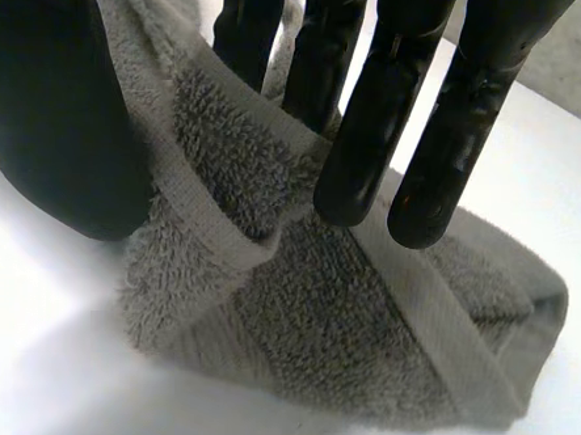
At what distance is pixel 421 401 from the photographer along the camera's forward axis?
9.50 inches

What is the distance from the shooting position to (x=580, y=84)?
1.917 feet

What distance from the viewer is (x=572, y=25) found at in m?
0.572

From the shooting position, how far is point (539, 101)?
58.9 centimetres

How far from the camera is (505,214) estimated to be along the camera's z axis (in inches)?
15.65

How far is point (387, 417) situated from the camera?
0.238 m

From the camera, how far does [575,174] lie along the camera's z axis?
1.569 ft
